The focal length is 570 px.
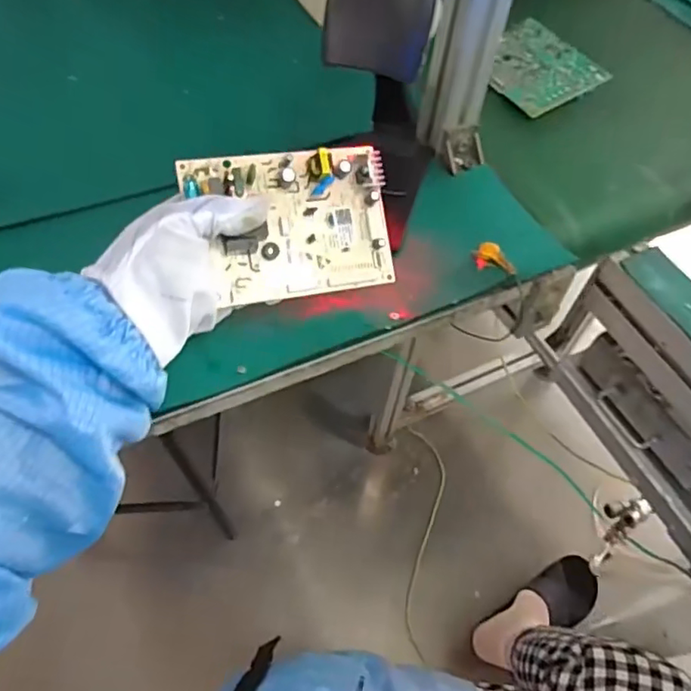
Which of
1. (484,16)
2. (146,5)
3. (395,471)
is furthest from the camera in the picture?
(395,471)

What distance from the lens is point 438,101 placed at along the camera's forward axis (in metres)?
0.525

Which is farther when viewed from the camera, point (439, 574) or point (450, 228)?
point (439, 574)

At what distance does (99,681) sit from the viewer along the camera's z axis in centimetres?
136.3

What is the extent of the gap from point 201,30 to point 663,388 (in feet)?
1.996

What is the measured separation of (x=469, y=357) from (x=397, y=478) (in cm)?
42.6

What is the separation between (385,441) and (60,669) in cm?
92.8

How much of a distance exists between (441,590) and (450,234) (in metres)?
0.783

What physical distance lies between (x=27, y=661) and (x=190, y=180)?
131.3cm

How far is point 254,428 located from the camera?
1.440m

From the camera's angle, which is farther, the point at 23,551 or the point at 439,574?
the point at 439,574

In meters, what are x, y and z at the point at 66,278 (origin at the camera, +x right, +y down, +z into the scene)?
(-0.157, -0.038, 0.321)

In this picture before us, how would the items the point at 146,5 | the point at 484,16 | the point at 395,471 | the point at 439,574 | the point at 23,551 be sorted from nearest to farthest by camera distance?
the point at 23,551
the point at 484,16
the point at 146,5
the point at 439,574
the point at 395,471

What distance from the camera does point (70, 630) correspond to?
4.375 ft

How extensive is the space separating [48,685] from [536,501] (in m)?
1.145

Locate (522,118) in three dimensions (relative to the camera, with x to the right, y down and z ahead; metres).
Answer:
(0.184, -0.236, 0.590)

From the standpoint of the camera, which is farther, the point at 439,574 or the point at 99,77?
the point at 439,574

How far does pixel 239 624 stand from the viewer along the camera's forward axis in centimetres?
108.9

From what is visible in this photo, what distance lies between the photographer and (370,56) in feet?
1.245

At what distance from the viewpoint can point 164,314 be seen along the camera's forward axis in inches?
13.23

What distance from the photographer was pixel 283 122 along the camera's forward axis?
651 mm

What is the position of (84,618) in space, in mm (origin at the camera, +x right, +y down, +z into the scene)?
(-626, 655, 1363)

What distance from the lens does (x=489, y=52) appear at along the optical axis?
48.7 centimetres
